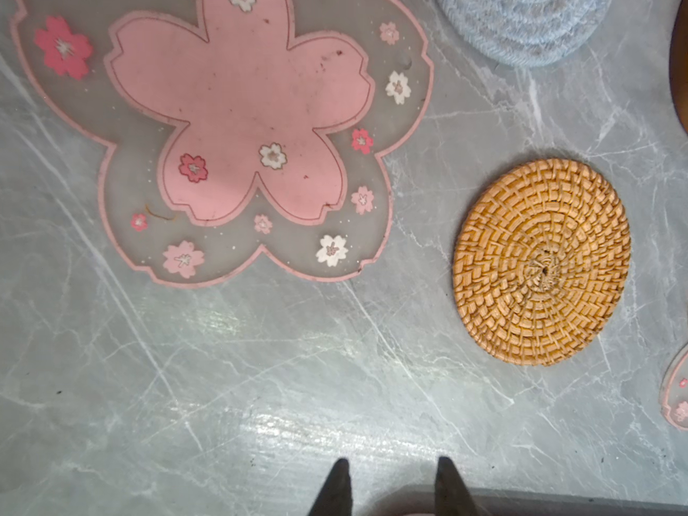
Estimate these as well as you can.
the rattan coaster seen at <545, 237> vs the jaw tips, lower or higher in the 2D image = higher
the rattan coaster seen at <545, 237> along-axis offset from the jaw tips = 114mm
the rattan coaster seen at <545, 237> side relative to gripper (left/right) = right
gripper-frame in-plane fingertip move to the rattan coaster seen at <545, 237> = 79mm to the right and 21mm up
